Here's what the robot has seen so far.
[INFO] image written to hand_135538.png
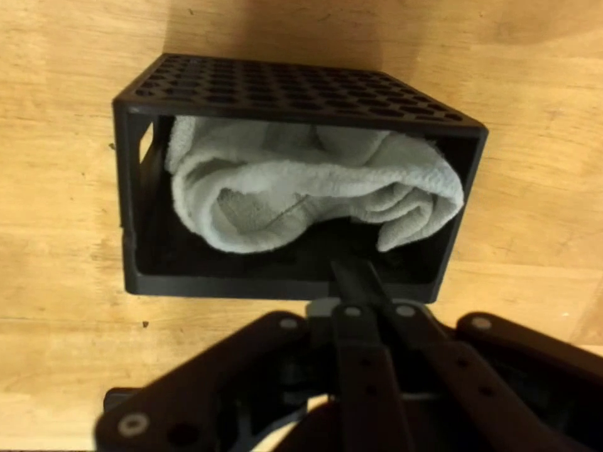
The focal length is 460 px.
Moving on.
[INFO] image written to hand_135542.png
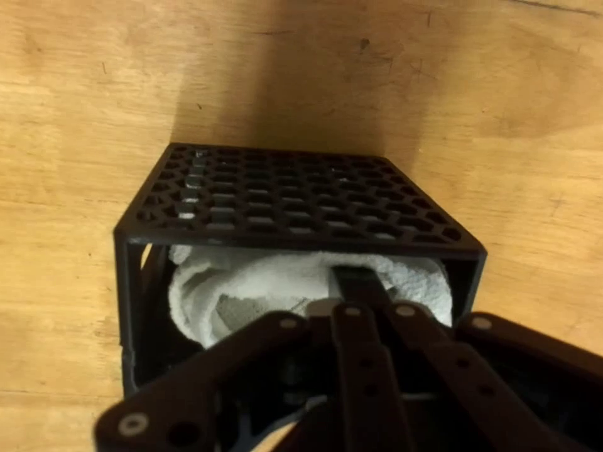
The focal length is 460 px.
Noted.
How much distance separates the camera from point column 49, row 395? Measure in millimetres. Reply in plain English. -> 340 millimeters from the camera.
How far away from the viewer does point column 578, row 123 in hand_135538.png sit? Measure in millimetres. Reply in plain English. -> 328 millimeters or so.
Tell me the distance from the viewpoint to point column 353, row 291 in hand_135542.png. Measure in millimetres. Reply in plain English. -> Roughly 144 millimeters from the viewpoint.
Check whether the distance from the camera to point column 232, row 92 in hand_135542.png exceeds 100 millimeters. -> Yep.
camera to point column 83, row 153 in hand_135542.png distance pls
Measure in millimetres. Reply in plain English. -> About 272 millimeters from the camera.
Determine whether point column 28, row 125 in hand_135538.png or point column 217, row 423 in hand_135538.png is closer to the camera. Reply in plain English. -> Point column 217, row 423 in hand_135538.png is closer.
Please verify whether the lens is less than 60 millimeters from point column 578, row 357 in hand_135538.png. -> Nope.
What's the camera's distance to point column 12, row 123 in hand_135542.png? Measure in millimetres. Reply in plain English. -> Looks like 261 millimeters.
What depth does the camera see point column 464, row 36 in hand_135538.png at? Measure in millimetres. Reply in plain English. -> Approximately 290 millimeters.
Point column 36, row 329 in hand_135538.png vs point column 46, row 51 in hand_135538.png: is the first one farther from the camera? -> Yep.
